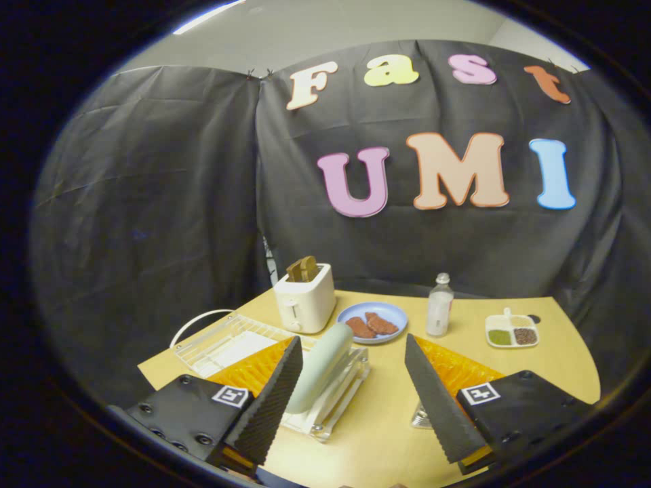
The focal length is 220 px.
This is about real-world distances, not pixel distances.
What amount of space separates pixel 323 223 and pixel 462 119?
767 millimetres

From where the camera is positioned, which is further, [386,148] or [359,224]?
[359,224]

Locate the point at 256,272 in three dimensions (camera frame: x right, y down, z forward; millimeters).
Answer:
(-348, 156, 1070)

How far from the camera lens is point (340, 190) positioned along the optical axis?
907 millimetres

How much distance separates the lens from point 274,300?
2.763 feet

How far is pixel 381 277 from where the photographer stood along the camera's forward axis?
91.6 centimetres

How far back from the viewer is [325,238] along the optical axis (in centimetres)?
99.4

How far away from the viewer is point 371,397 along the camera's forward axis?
32.4cm

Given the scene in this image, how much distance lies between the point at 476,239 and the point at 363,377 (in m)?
0.65

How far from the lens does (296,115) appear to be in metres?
0.90

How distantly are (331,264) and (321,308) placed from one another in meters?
0.43

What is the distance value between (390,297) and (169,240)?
86.9cm

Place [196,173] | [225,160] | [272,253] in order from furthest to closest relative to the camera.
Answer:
[272,253] → [225,160] → [196,173]

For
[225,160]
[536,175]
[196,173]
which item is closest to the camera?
[536,175]

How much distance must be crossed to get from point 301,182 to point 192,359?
886 mm

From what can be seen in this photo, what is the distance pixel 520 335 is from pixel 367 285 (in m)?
0.68

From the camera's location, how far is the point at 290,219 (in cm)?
103.6

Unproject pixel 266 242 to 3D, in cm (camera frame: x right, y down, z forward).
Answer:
(-30.3, -0.8, 110.3)

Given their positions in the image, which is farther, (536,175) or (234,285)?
(234,285)

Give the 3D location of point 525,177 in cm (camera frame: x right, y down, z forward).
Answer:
(68.0, -28.7, 50.2)

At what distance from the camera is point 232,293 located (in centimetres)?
93.9

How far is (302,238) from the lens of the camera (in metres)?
1.04

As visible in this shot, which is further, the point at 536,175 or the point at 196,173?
the point at 196,173
